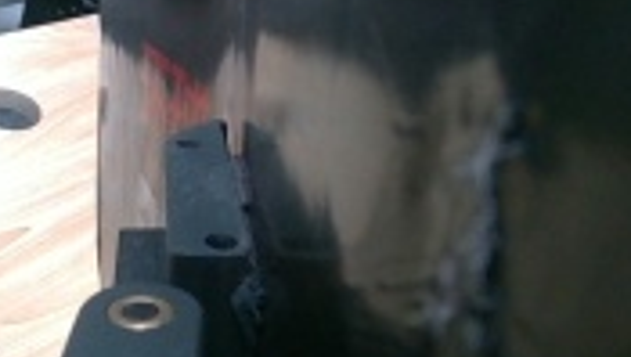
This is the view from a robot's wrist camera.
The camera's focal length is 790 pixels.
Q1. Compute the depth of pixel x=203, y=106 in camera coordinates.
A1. 0.137 metres

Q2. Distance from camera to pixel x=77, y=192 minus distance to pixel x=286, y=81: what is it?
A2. 0.403 metres

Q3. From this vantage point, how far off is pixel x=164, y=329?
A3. 0.070 metres

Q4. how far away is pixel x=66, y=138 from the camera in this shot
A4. 0.532 metres

